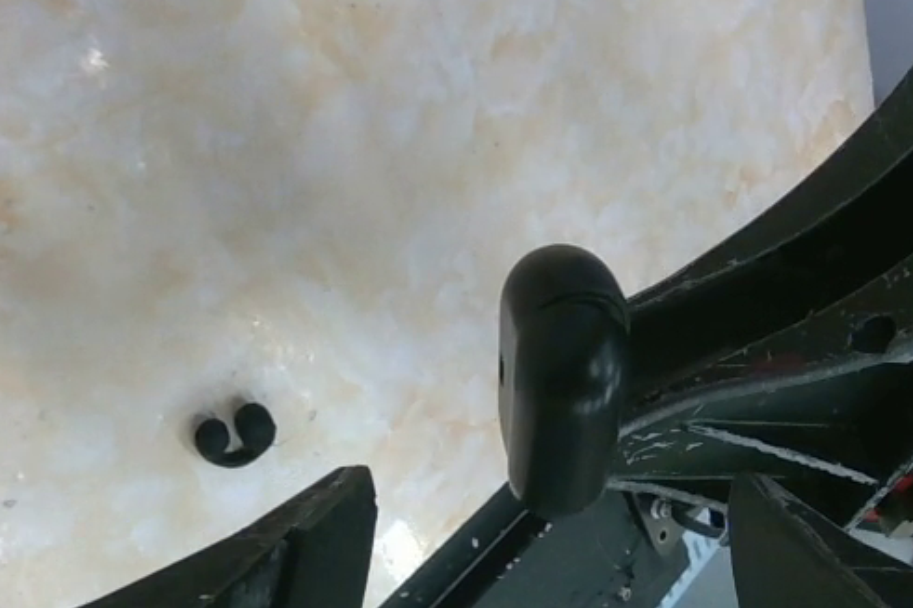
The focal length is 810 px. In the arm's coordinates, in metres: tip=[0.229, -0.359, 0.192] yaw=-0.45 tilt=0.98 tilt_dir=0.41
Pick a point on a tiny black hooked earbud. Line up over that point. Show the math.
Tiny black hooked earbud: at (255, 424)
Going straight down, the gripper lands at: (185, 375)
Error right in the image ≈ 0.019 m
Error up in the image ≈ -0.019 m
Image right, in the arm's axes = (cos(yaw), sin(yaw)) = (cos(-0.45), sin(-0.45)) = (0.900, -0.435)
Image up, in the arm's axes = (-sin(yaw), cos(yaw)) = (0.435, 0.900)
Move = error right · image right + error up · image up = 0.019 · (0.900, -0.435) + (-0.019) · (0.435, 0.900) = (0.009, -0.025) m
Goal = tip + move = (0.229, -0.359) + (0.009, -0.025) = (0.238, -0.384) m
Length of the move = √(0.009² + (-0.025)²) = 0.027 m
Lined up already (within 0.02 m)? 0.027 ≥ 0.02, so no
